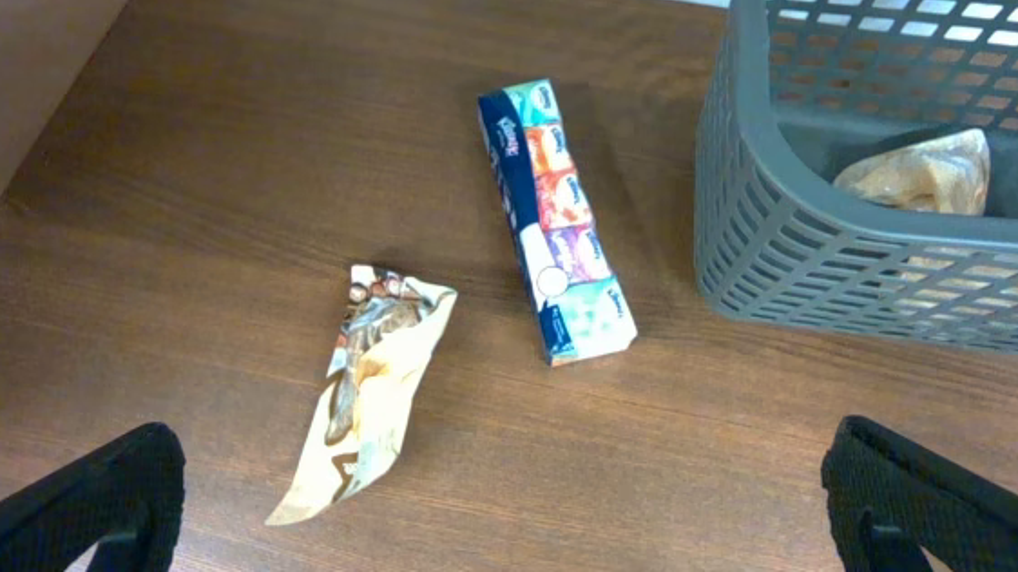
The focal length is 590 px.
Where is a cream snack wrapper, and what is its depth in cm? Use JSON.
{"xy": [399, 308], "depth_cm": 47.9}
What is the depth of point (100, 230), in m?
0.567
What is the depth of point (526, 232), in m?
0.507
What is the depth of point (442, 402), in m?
0.503
